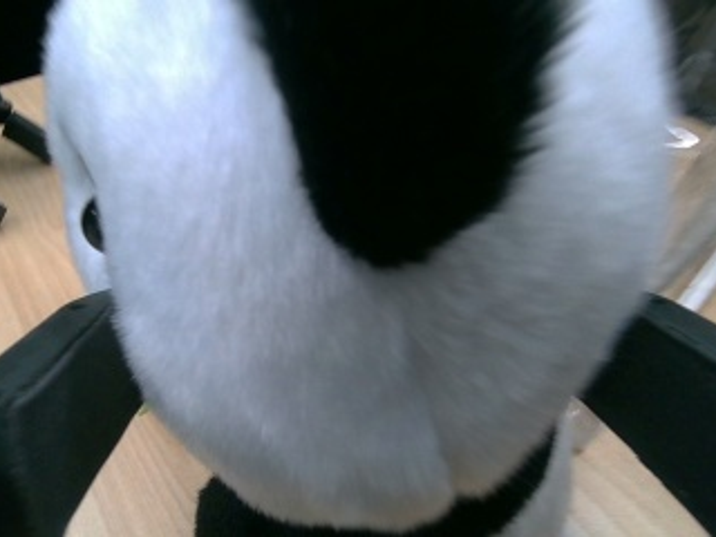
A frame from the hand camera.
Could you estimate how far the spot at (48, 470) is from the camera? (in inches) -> 2.4 in
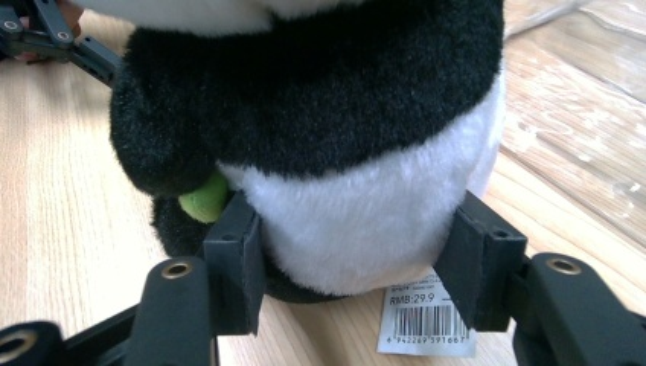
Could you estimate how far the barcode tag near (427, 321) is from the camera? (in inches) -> 5.0 in
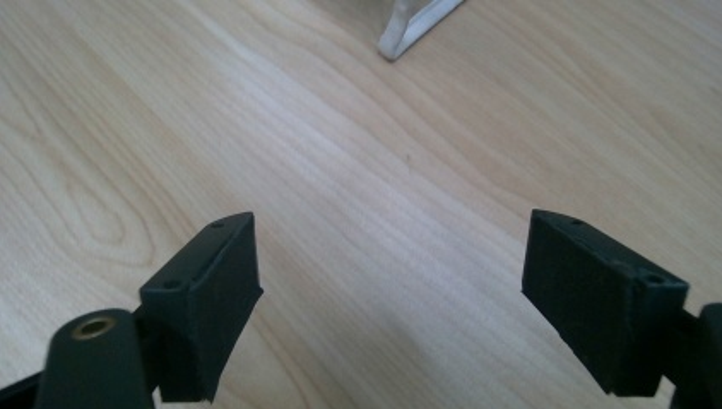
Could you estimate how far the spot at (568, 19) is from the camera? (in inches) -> 9.3 in
